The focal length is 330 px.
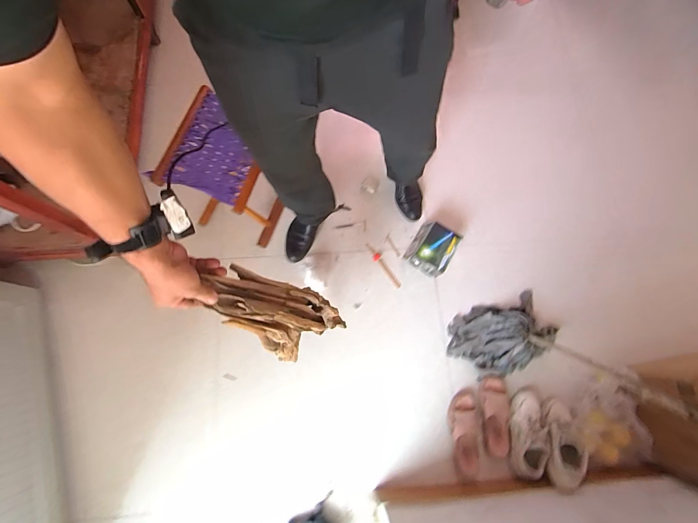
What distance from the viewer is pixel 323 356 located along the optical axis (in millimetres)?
1163

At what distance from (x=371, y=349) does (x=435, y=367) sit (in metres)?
0.23

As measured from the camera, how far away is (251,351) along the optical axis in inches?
45.81

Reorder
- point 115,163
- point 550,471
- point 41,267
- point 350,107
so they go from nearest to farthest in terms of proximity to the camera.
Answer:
point 115,163 < point 350,107 < point 550,471 < point 41,267

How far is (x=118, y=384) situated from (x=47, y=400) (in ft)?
0.59

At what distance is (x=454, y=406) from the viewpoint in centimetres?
113.6

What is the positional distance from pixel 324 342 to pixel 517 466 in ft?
2.38

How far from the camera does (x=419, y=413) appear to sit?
3.649 ft

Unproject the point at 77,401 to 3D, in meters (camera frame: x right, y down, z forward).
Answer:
(-0.861, 0.445, 1.044)

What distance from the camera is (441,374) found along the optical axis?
1.16 meters

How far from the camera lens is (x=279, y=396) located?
3.674 feet

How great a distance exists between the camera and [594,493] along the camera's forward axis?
0.99 metres

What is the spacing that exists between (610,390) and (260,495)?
116.5 centimetres

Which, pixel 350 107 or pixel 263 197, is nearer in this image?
pixel 350 107

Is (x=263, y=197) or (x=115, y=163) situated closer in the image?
(x=115, y=163)

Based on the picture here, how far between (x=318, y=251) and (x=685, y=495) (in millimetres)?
1282

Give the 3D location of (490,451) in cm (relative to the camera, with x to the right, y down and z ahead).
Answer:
(45.8, 61.5, 108.5)

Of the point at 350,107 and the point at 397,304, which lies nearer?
the point at 350,107

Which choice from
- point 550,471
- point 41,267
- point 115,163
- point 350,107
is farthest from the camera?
point 41,267

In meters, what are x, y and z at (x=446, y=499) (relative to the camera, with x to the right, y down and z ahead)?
(0.296, 0.725, 1.024)

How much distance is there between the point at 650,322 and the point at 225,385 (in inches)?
65.20

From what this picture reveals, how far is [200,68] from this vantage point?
5.116 feet

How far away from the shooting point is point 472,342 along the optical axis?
3.883ft
